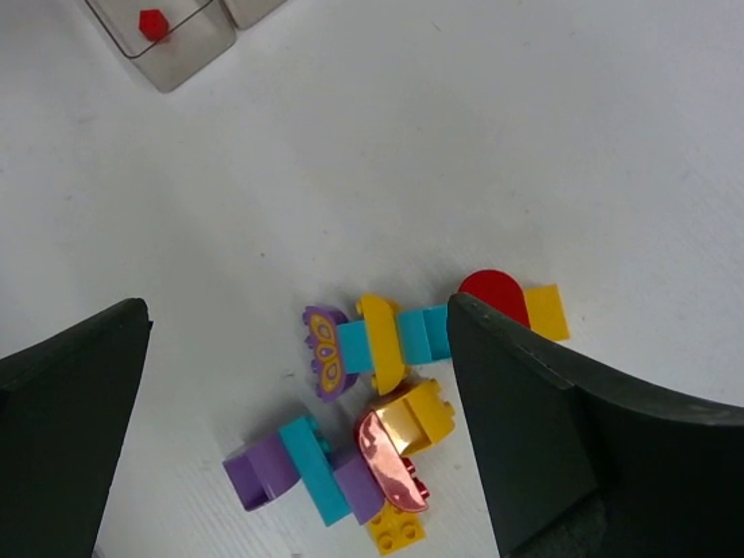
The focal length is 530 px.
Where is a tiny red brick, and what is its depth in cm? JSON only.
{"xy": [152, 19], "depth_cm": 41.1}
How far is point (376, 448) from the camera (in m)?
0.309
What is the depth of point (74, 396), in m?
0.105
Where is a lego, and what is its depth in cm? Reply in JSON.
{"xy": [545, 307], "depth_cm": 30.1}
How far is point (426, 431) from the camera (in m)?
0.302
